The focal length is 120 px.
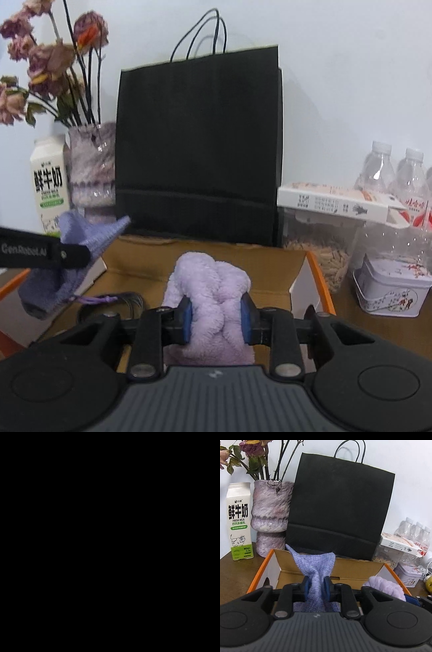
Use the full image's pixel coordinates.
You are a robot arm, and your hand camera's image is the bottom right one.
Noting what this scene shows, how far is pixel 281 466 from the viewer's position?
336 millimetres

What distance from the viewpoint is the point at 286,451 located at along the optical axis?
1.026ft

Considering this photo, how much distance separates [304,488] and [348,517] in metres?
0.134

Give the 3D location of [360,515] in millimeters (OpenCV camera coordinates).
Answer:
(89, -78, 295)

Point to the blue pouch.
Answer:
[316, 565]

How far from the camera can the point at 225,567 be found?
0.869ft

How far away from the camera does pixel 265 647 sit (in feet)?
0.101

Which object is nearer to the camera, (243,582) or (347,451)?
(243,582)

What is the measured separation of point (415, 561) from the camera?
417mm

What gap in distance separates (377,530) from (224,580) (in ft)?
1.391

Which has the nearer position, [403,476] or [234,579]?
[234,579]

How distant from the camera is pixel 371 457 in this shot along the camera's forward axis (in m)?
0.317

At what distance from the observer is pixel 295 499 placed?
0.288 meters

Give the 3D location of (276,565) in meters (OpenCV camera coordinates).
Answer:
(-0.123, 0.050, 0.286)

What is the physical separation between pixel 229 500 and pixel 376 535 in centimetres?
40.3

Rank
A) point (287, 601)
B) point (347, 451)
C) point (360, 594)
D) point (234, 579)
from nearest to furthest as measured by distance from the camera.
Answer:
point (287, 601) → point (360, 594) → point (234, 579) → point (347, 451)

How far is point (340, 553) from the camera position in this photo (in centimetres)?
33.8

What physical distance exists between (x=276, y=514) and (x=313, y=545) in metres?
0.132
